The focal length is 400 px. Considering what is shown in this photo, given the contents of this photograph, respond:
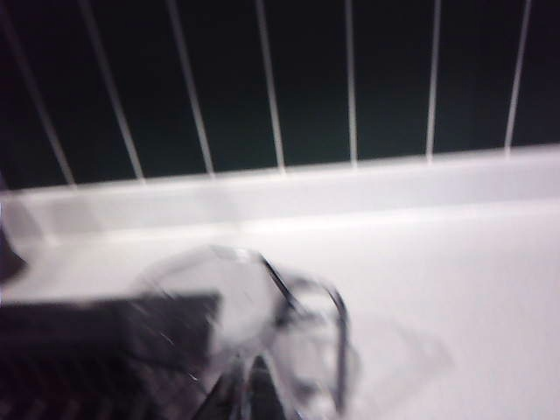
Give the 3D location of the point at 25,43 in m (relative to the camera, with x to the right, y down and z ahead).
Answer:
(-0.240, -0.153, 0.368)

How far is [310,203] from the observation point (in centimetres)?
42.6

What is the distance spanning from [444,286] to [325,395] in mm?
139

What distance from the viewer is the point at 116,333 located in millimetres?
308

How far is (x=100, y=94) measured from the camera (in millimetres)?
390

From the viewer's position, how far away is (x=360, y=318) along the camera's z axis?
0.304 m

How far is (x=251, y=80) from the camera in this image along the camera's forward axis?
379 mm

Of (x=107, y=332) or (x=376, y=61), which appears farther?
(x=376, y=61)

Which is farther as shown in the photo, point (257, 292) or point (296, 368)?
point (257, 292)

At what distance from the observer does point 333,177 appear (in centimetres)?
41.1

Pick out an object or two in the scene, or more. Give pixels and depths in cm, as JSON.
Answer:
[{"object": "mug", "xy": [254, 306], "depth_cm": 32.8}]

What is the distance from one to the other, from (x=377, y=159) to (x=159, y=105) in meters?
0.227

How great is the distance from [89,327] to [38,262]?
0.146 meters

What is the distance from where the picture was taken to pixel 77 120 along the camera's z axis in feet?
1.323

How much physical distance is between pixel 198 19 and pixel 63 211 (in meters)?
0.253

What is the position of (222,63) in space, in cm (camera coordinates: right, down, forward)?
(-5.8, -13.6, 37.2)

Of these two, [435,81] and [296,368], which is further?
[435,81]

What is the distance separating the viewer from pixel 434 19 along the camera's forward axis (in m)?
0.350
